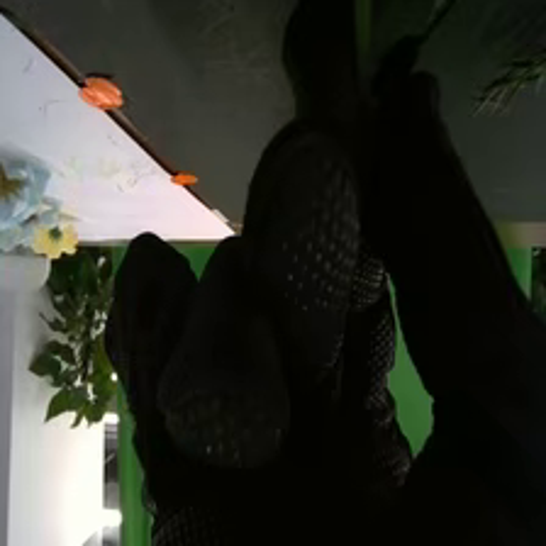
[request] Point x=115, y=79 is how far from the camera (feet)?
[reply] 0.4 ft
[request] Estimate the distance between the camera and point x=40, y=471. In feet, please.
[reply] 8.3 ft
[request] Estimate the camera's range to point x=20, y=391. In feet, please.
[reply] 7.6 ft
[request] Based on this photo, what's the distance between point x=132, y=159 and point x=40, y=471 (feet)?
[reply] 10.9 ft
[request] What's the straight distance from point x=242, y=42 over to point x=30, y=332 (feet)?
[reply] 10.2 ft
[request] Calculate the distance from point x=20, y=391 to point x=115, y=79. In feet, please.
[reply] 10.1 ft
